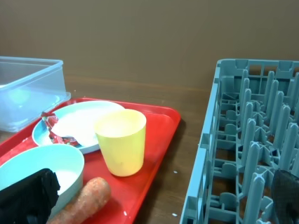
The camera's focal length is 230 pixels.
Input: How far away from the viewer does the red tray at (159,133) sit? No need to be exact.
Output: 45 cm
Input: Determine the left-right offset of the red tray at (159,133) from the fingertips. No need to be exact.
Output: Left by 1 cm
